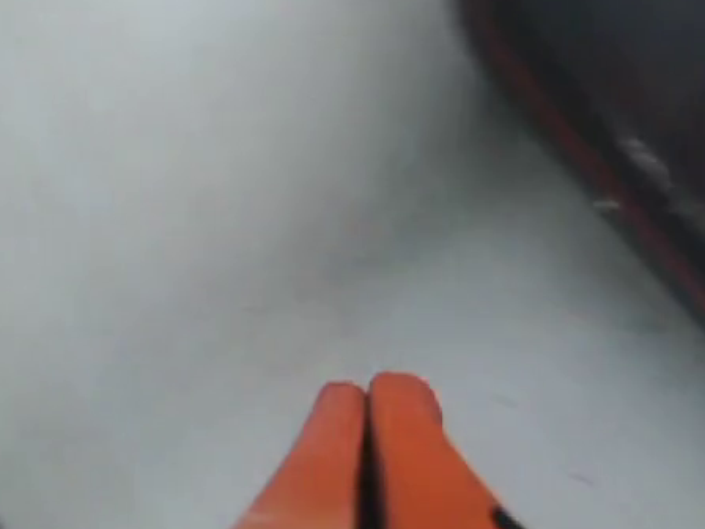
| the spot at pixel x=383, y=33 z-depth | 25.8 cm |
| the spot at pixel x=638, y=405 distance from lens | 26.7 cm |
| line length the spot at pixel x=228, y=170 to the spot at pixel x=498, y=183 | 9.1 cm |
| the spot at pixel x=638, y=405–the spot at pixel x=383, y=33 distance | 15.3 cm |
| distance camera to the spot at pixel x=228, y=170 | 26.3 cm |
